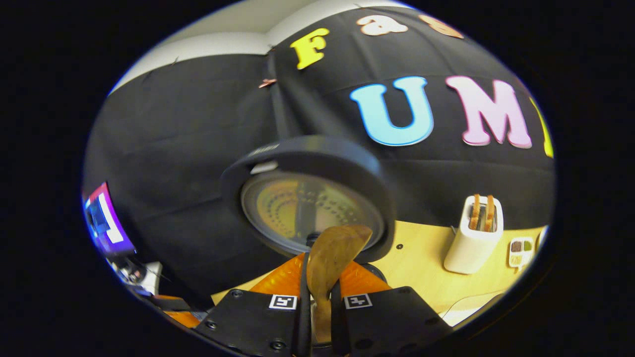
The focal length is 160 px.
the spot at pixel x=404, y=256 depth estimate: 399 millimetres
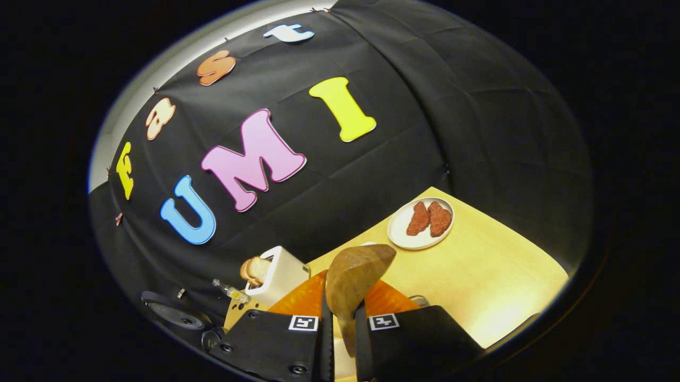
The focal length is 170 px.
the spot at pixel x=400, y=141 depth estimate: 689 millimetres
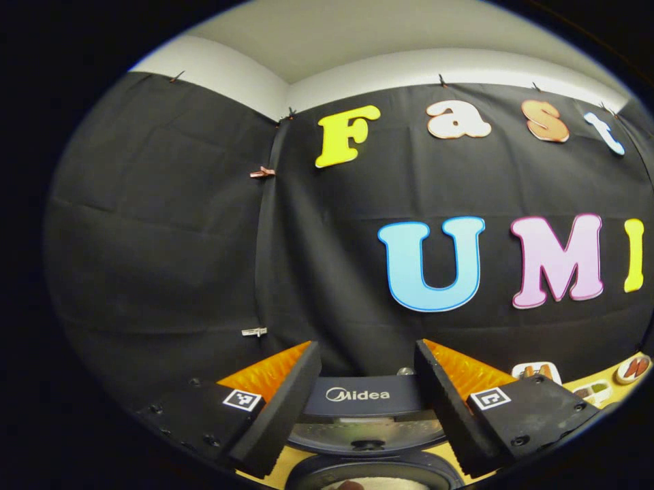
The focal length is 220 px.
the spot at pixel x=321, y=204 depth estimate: 839 millimetres
